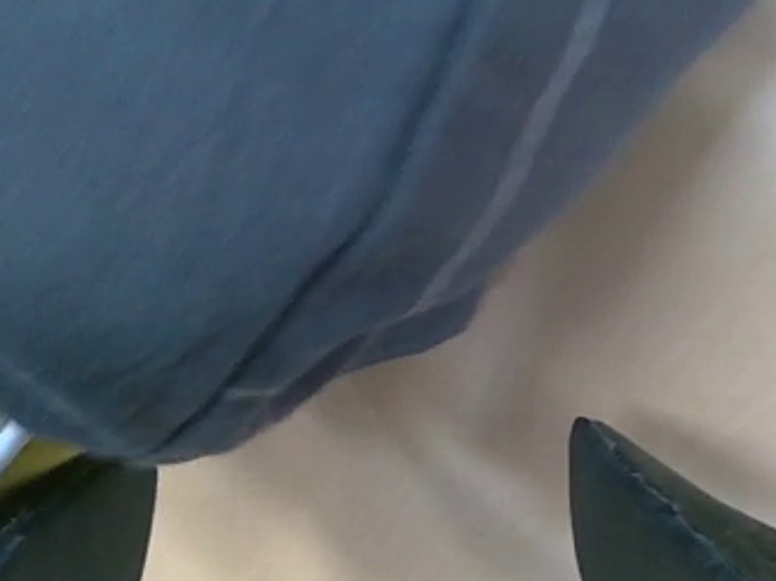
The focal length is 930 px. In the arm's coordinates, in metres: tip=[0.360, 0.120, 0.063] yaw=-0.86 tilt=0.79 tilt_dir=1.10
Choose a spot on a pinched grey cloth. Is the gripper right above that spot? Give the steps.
Pinched grey cloth: pixel (177, 76)
Spot straight below the gripper: (428, 398)
Gap right in the picture ≈ 0.005 m, ignoring height (the point only appears left of the landing spot because of the viewpoint)
Gap up in the picture ≈ 0.053 m
Picture right, in the arm's axes = (cos(yaw), sin(yaw)) = (cos(-0.86), sin(-0.86)) = (0.652, -0.758)
Picture up, in the arm's axes = (-sin(yaw), cos(yaw)) = (0.758, 0.652)
Move = gap right · picture right + gap up · picture up = 0.005 · (0.652, -0.758) + 0.053 · (0.758, 0.652) = (0.043, 0.031) m
Target = tip + move = (0.360, 0.120) + (0.043, 0.031) = (0.403, 0.151) m
Distance to move = √(0.043² + 0.031²) = 0.053 m
Lined up (within 0.02 m)? 0.053 ≥ 0.02, so no
